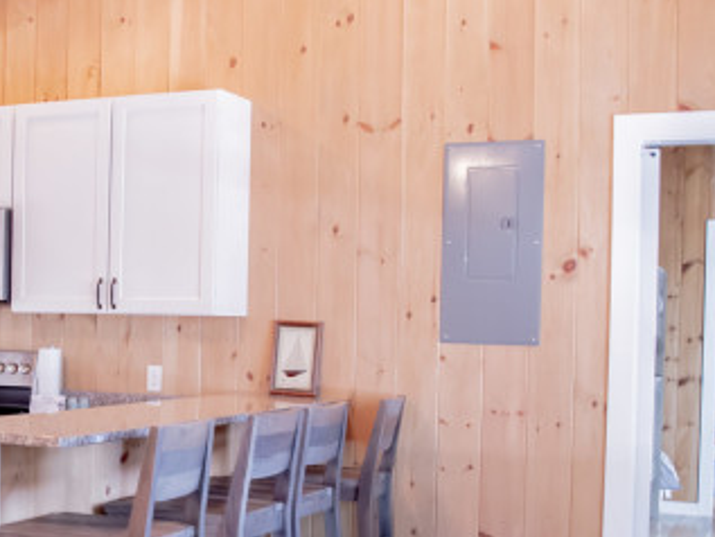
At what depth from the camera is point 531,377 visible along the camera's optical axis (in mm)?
4814

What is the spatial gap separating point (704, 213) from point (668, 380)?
1.20 m

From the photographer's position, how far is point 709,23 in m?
4.68

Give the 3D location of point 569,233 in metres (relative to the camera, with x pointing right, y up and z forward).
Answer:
(0.76, 0.12, 4.81)

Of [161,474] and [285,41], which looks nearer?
[161,474]

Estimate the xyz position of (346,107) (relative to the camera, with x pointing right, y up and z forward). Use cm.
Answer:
(-5, 64, 510)

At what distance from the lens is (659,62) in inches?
187

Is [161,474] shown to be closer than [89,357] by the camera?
Yes

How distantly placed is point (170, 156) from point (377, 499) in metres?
1.57

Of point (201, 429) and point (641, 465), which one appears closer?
point (201, 429)

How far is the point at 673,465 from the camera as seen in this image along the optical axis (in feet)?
30.2

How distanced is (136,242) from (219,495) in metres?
1.32

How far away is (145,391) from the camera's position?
532 cm

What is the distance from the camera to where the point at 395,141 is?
502 centimetres

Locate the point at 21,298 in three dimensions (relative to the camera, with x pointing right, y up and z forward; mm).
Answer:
(-1432, -124, 5238)

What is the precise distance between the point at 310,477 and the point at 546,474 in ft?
2.88

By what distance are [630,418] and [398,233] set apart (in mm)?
1103

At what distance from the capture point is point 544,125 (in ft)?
16.0

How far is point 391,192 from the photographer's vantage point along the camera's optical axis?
5.02 meters

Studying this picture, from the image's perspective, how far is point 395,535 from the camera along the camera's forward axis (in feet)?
16.3

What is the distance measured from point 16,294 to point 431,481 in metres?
1.91
